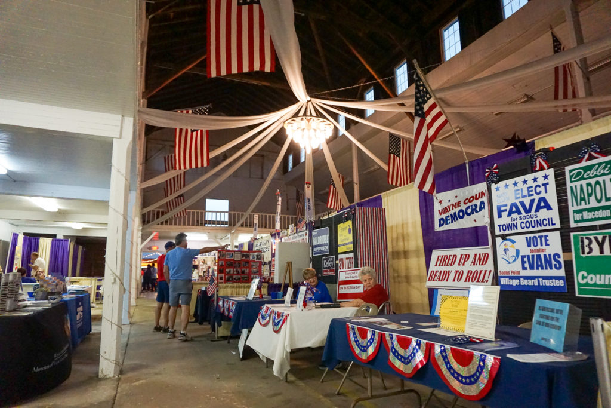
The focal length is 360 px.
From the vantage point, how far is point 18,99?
410 centimetres

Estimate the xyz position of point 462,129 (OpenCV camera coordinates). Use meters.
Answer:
(4.17, -1.98, 9.63)

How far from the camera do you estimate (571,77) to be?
5746 mm

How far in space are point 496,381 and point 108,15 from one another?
3.72 metres

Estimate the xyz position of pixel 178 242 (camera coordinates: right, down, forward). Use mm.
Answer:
(-2067, 620, 5887)

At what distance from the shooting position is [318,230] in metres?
7.20

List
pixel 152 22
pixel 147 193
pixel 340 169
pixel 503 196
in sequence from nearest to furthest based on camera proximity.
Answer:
pixel 503 196
pixel 152 22
pixel 340 169
pixel 147 193

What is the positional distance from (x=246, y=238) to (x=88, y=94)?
54.3 ft

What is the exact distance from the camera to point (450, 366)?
1950mm

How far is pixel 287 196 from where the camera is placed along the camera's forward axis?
20.5 meters

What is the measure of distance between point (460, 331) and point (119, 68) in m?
3.83

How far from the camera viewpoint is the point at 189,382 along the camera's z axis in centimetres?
371

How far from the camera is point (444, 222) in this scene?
16.1ft

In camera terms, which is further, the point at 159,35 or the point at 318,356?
the point at 159,35

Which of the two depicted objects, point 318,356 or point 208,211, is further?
point 208,211

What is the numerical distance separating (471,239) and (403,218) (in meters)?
1.61

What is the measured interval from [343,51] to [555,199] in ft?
34.0

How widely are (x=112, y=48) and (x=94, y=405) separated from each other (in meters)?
3.19

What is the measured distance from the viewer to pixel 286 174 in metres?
19.9

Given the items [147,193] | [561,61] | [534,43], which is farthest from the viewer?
[147,193]

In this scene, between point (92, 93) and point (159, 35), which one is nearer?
point (92, 93)

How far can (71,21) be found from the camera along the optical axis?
3025mm

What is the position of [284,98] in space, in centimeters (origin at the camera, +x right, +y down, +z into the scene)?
(-89, -440, 1520)
